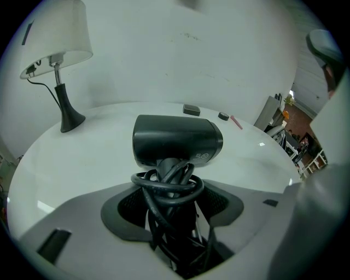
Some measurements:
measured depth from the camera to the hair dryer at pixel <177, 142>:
10.5 cm
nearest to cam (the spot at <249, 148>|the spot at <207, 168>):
The spot at <207, 168>
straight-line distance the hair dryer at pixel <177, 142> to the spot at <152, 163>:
4.6 cm
